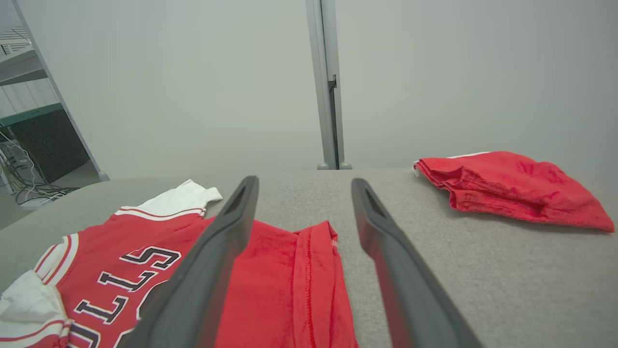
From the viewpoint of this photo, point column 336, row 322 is 179 mm away.
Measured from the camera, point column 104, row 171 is 1011 mm away.
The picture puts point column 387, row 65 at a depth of 600 mm.
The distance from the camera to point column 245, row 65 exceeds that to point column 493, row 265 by 459 mm.
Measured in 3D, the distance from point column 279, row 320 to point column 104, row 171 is 1203 mm.
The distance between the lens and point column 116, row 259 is 263 mm.
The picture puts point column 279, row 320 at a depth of 190 mm.
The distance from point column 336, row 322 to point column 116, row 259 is 256 mm.
